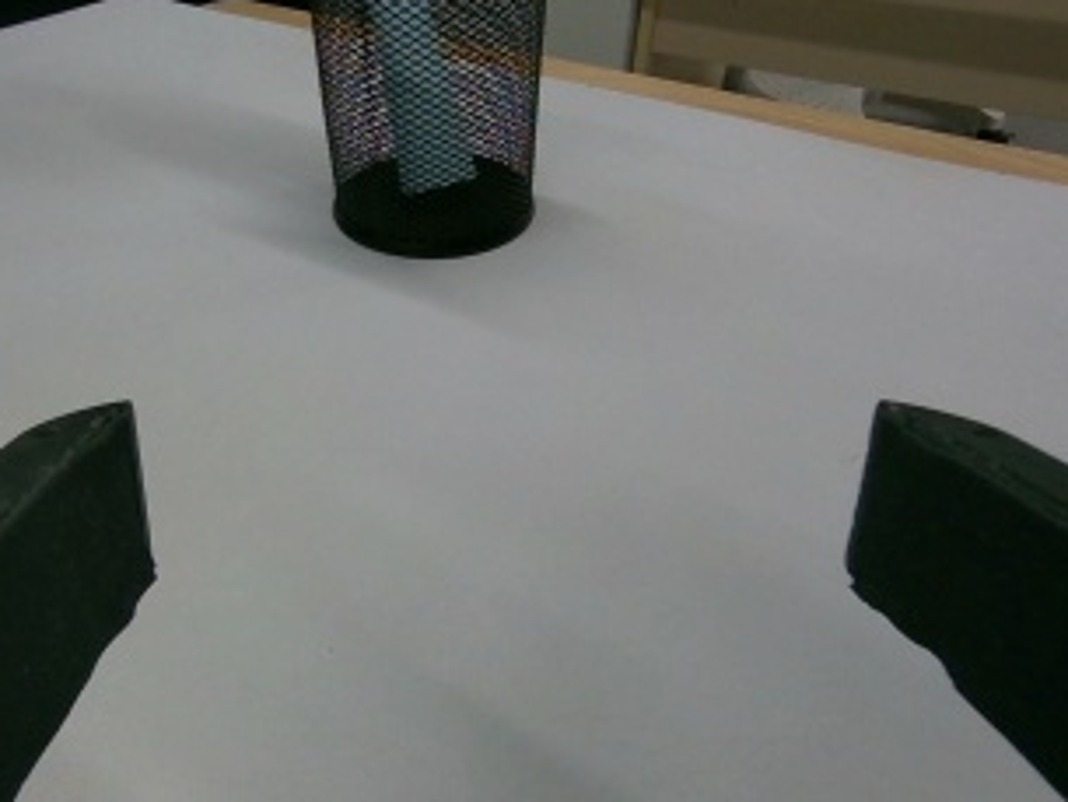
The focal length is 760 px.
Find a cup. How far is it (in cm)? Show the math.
Position in the image: (432, 99)
Endpoints: (323, 110), (537, 110)
Size in pixels = 537 - 323 = 214 px
Actual size ≈ 7.7 cm
Distance from the camera = focal length * actual size / size in pixels = 760 * 7.7 / 214 = 27.3 cm
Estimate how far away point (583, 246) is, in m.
0.295
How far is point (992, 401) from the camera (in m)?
0.222
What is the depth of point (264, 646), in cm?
16.7
